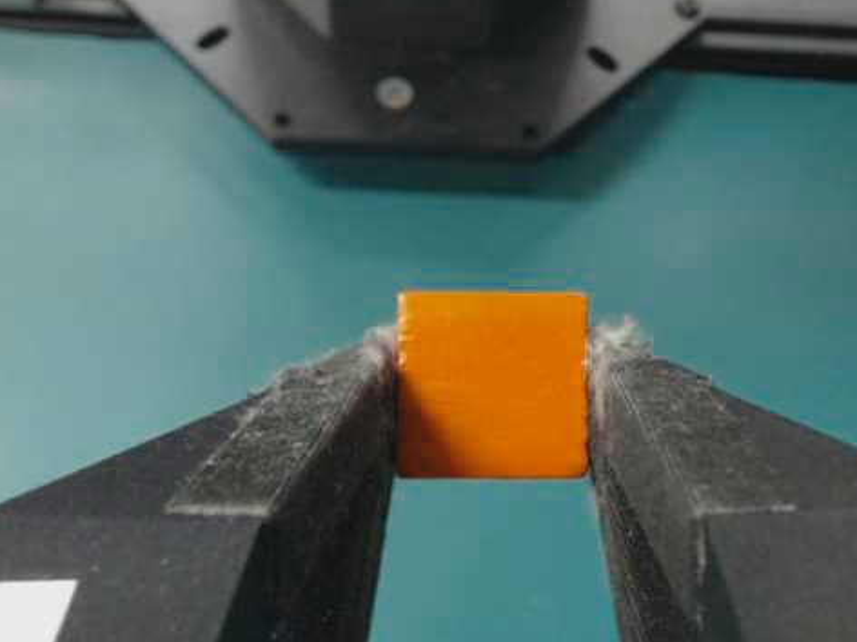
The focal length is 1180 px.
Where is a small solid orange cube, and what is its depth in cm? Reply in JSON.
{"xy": [491, 383], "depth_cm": 15.6}
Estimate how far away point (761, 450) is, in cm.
10.2
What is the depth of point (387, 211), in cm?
35.4
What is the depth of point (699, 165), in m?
0.37
